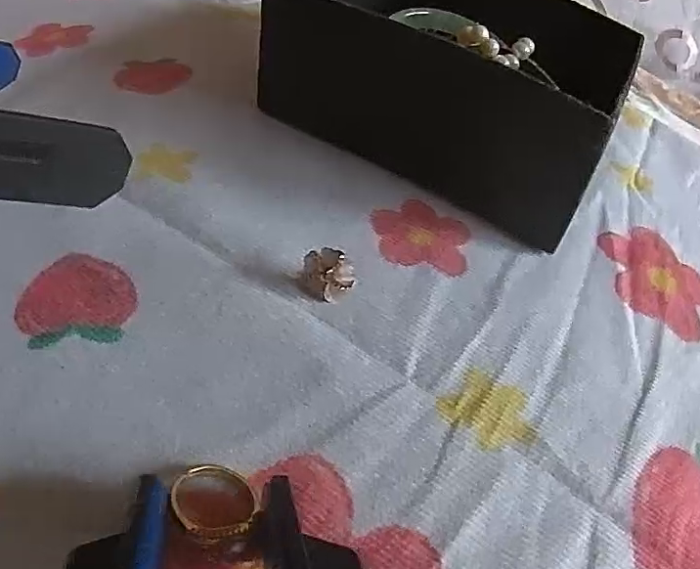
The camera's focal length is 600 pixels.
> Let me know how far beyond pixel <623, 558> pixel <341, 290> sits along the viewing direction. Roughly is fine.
4 cm.
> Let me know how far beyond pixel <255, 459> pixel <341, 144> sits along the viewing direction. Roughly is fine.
9 cm.
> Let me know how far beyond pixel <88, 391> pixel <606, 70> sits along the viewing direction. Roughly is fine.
12 cm.
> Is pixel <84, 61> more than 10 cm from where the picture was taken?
Yes.
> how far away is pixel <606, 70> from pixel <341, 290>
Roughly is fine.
18 cm.
